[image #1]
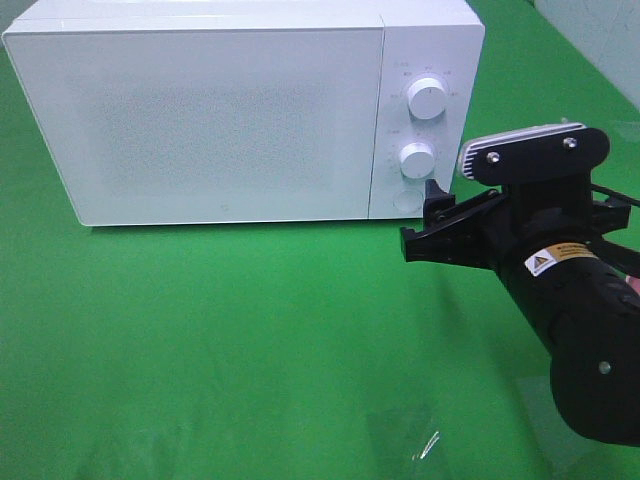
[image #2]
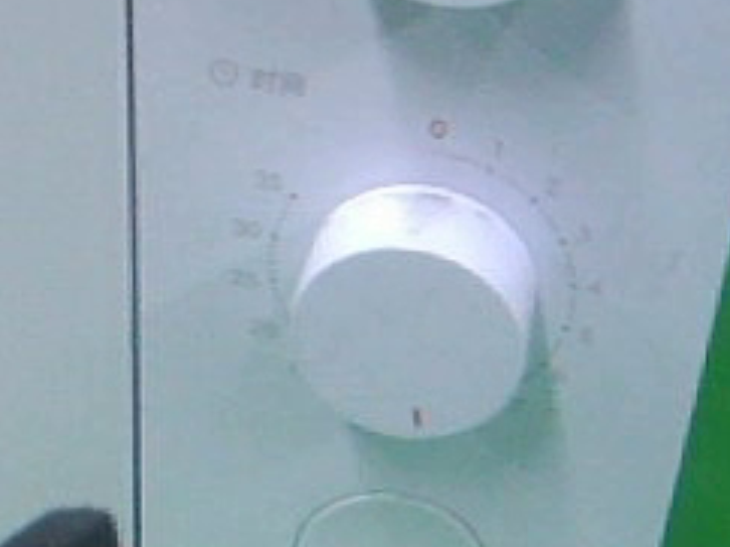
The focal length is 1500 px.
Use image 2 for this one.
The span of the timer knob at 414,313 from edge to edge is 1.4 inches.
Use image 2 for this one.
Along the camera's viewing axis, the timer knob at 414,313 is 8.7 inches out.
